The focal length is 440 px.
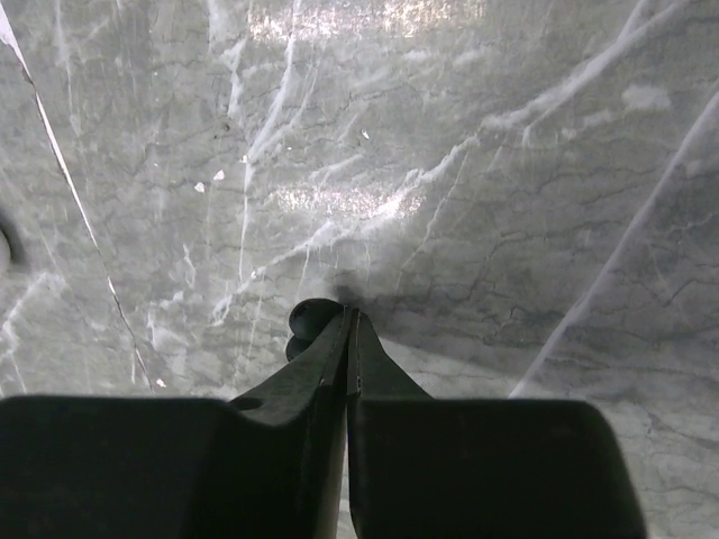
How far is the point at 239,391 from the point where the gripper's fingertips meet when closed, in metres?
0.082

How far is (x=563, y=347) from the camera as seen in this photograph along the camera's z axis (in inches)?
5.01

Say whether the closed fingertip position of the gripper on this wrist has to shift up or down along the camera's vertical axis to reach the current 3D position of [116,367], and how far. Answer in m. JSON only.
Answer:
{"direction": "down", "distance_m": 0.036}

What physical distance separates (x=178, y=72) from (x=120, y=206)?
0.066 meters

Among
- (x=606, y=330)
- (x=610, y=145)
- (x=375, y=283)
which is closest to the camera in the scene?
(x=610, y=145)

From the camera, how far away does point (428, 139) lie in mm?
115

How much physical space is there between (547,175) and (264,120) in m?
0.081

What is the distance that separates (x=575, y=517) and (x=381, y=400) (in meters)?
0.015

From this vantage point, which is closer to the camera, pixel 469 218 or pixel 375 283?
pixel 469 218

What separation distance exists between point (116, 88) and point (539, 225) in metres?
0.143

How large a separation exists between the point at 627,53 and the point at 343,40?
0.214 feet

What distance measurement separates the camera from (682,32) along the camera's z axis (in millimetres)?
86

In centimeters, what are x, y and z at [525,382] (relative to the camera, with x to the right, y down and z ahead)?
(4.9, 3.6, 13.8)

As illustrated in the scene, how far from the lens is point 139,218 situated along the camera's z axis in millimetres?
173

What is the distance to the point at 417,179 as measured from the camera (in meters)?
0.121

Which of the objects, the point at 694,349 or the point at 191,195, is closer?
the point at 694,349

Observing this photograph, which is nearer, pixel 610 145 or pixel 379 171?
pixel 610 145

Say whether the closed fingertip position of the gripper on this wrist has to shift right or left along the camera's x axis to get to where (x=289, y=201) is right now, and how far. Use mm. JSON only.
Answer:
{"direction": "left", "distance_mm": 20}

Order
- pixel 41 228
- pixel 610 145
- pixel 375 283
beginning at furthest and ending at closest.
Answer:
pixel 41 228, pixel 375 283, pixel 610 145

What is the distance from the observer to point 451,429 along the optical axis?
0.106 ft

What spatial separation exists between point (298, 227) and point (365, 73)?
0.053 metres

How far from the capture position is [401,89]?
112 mm

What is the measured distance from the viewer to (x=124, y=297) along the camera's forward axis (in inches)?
7.95

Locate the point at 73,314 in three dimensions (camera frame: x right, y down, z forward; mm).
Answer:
(-153, 25, 228)

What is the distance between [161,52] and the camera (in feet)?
0.441

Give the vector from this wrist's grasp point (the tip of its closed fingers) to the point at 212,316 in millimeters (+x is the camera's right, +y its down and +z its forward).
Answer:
(-59, 2, 34)

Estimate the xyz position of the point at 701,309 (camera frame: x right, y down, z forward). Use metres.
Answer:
(0.083, 0.010, 0.108)
